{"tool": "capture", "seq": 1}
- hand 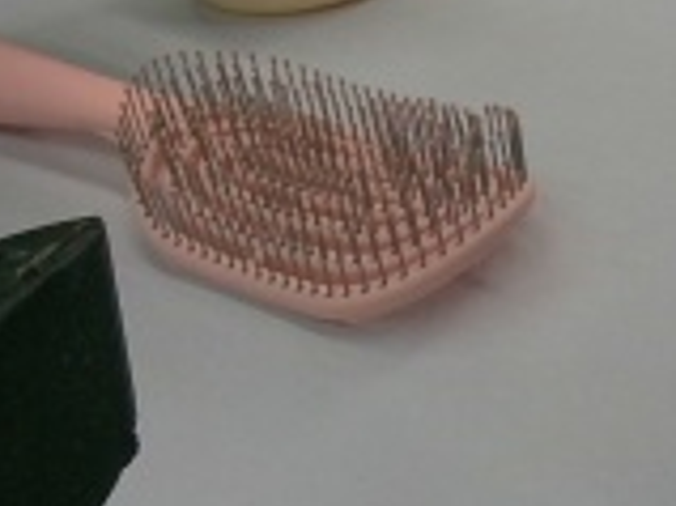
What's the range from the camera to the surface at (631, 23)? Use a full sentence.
Looking through the camera, the surface at (631, 23) is about 34.4 cm away.
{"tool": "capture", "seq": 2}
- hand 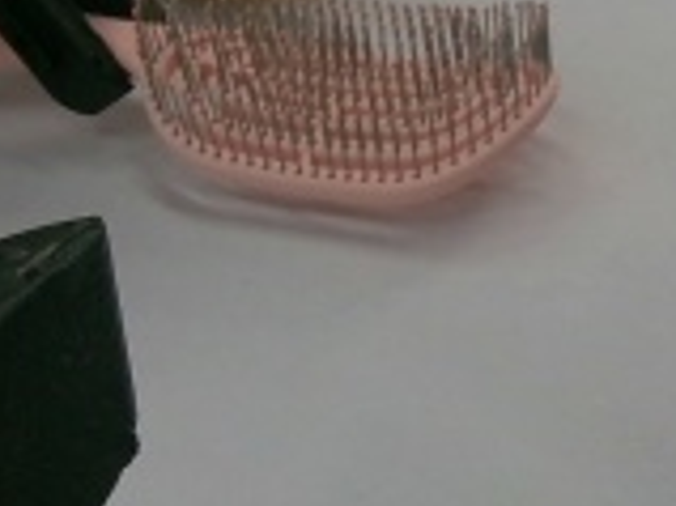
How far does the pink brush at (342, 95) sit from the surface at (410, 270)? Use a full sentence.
A string stretched from the surface at (410, 270) to the pink brush at (342, 95) would measure 5.6 cm.
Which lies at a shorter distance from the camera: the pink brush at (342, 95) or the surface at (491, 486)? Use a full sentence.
Between the pink brush at (342, 95) and the surface at (491, 486), the lens is nearest to the surface at (491, 486).
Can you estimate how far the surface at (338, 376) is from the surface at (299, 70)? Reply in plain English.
Straight-line distance, the surface at (299, 70) to the surface at (338, 376): 9.7 cm.
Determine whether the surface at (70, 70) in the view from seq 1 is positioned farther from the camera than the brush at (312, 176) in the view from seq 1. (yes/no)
yes
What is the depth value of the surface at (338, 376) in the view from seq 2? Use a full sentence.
In camera coordinates, the surface at (338, 376) in the view from seq 2 has a depth of 21.0 cm.
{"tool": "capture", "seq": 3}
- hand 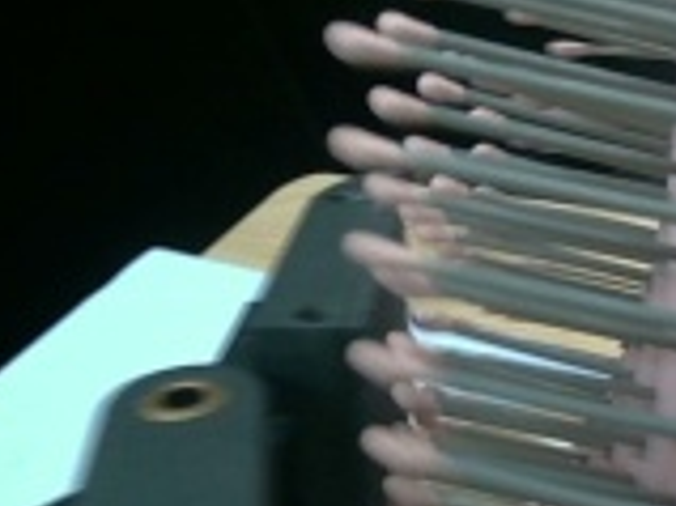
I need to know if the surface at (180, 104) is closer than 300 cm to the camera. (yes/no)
yes
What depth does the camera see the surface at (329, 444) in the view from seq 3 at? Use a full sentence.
Along the camera's viewing axis, the surface at (329, 444) in the view from seq 3 is 8.7 cm out.
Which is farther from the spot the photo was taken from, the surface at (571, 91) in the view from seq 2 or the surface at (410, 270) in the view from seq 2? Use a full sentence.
Comparing how far the surface at (571, 91) in the view from seq 2 and the surface at (410, 270) in the view from seq 2 are from the camera, the farther is the surface at (571, 91) in the view from seq 2.
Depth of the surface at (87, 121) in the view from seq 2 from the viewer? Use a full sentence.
The surface at (87, 121) in the view from seq 2 appears at a camera distance of 32.9 cm.
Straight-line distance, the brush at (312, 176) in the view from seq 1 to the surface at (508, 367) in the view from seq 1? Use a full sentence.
The brush at (312, 176) in the view from seq 1 and the surface at (508, 367) in the view from seq 1 sit about 8.4 cm from each other.
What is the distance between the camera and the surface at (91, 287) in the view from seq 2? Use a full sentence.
The surface at (91, 287) in the view from seq 2 appears at a camera distance of 8.7 cm.
